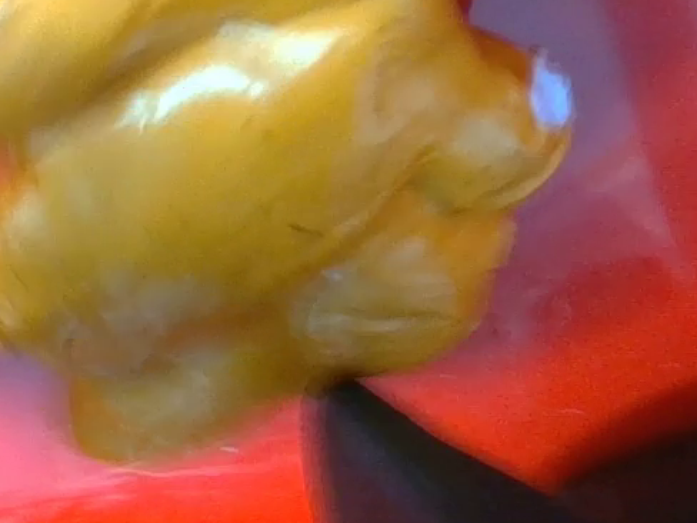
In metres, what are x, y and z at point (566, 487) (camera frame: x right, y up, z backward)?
(0.039, -0.042, -0.185)

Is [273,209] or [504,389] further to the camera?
[504,389]

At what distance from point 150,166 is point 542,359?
0.325 ft

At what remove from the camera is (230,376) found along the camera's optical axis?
0.110m

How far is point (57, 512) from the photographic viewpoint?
0.175 metres

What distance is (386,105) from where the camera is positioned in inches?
3.37

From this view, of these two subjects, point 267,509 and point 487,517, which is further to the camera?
point 267,509

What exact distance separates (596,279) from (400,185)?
0.070 m

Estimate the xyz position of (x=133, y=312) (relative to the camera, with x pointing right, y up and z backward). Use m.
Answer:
(-0.023, -0.005, -0.096)

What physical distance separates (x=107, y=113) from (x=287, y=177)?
17 millimetres

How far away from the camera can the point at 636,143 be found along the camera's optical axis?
0.140 m

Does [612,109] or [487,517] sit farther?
[612,109]

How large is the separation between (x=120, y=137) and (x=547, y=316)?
0.095 m

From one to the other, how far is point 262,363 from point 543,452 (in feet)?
0.286

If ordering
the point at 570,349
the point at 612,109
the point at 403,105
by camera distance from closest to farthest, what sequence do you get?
the point at 403,105, the point at 612,109, the point at 570,349

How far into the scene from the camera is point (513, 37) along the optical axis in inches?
4.98

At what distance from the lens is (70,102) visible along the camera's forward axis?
0.079 m

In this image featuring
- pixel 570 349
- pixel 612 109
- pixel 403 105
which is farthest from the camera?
pixel 570 349

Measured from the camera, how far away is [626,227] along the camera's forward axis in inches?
5.88

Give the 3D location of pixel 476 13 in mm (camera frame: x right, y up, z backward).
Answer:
(15, 31, -124)

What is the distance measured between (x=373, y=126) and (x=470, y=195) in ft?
0.055

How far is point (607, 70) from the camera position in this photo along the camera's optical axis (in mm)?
132

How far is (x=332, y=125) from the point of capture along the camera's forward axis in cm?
8.4
